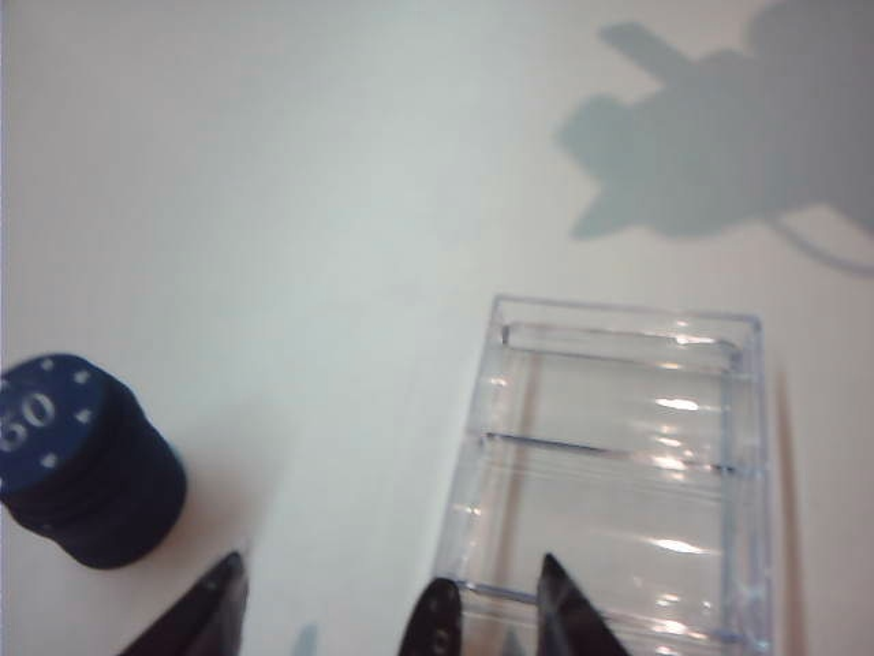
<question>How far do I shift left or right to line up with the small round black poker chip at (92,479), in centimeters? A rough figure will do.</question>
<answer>8 cm to the left</answer>
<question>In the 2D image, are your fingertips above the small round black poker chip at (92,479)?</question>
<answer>no</answer>
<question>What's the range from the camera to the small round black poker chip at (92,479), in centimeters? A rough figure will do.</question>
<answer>15 cm</answer>
